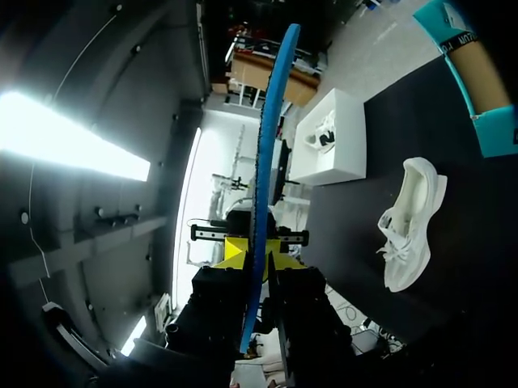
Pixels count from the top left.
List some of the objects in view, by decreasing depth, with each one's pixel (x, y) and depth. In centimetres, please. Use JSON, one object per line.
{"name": "white shoe", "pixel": [322, 139], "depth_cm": 69.6}
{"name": "white box", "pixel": [346, 162], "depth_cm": 46.5}

